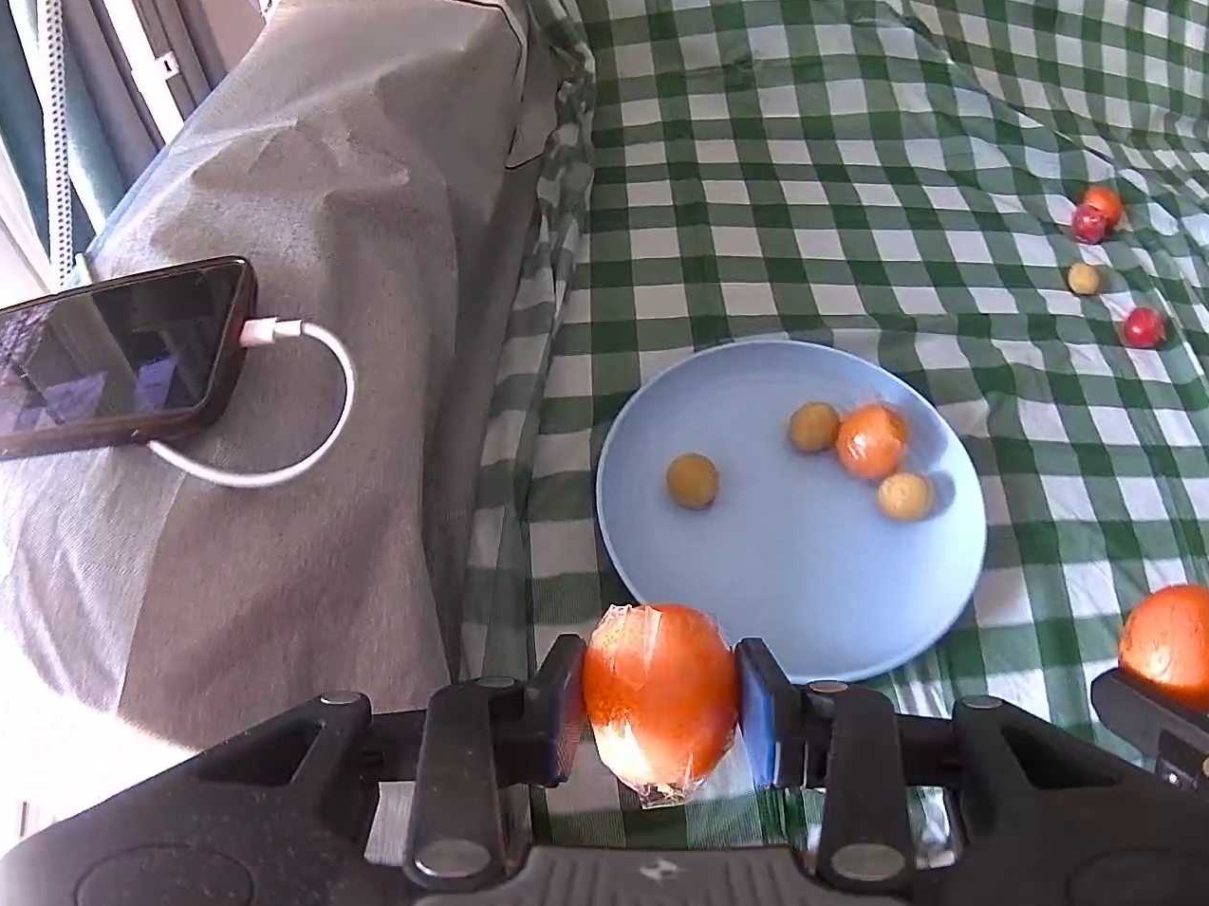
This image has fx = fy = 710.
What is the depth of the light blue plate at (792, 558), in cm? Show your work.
Real span ~ 20.0 cm
Edge pixels: (621, 411), (971, 594)
Span in pixels = sqrt((971 - 621)**2 + (594 - 411)**2) = 395 px
Depth = focal length * real span / span in pixels = 710 * 20.0 / 395 = 35.9 cm
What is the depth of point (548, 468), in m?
0.37
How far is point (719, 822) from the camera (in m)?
0.28
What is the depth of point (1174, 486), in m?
0.37
